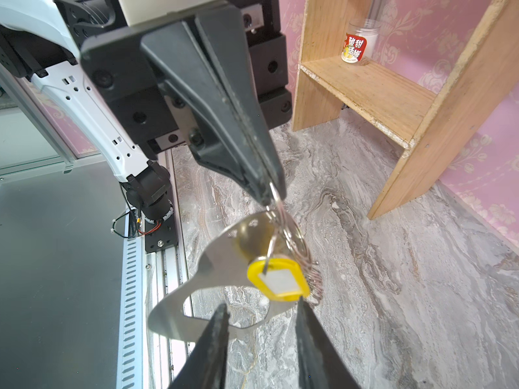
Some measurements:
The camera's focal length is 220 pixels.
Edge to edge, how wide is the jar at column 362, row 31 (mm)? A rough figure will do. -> 81
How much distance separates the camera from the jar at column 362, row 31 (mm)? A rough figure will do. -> 562
